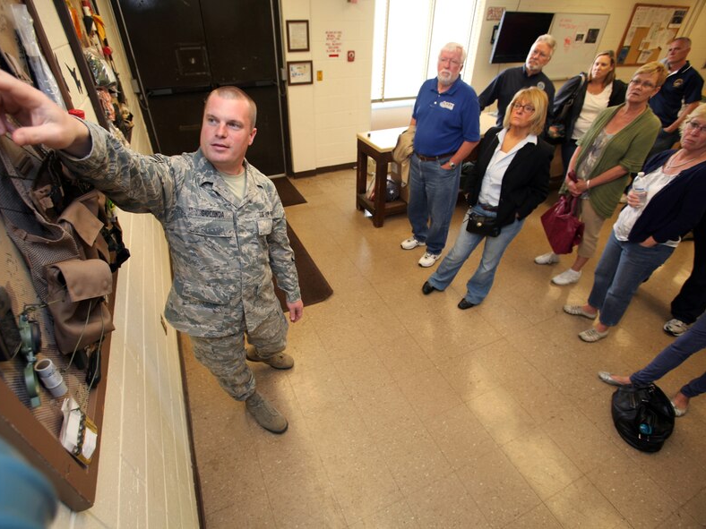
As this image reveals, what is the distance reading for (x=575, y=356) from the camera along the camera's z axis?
233 cm

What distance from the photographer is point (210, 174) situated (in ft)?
3.85

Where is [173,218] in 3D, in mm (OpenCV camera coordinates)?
(-598, -152, 1159)

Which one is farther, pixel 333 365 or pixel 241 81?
pixel 241 81

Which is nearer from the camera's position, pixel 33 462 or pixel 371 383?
pixel 33 462

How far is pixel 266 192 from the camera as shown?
1.35 meters

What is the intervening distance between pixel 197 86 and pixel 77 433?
13.1 feet

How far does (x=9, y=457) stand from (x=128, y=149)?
882mm

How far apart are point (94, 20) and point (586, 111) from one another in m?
3.72

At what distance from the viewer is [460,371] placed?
2.22 m

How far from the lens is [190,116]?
393 centimetres

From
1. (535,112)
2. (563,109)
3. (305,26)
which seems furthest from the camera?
(305,26)

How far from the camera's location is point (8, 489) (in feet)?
0.68

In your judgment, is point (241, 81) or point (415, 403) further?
point (241, 81)

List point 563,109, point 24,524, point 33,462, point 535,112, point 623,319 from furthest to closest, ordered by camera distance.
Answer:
point 563,109
point 623,319
point 535,112
point 33,462
point 24,524

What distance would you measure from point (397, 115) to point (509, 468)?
4787 mm

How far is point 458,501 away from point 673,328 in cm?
203

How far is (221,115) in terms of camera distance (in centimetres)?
111

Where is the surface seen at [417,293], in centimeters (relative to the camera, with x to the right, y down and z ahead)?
(51, 23, 280)

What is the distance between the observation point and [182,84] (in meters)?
3.71

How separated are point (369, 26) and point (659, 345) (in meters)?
4.12

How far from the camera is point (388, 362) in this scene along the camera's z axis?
225cm

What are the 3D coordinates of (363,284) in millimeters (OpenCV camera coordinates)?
(80, 161, 2876)
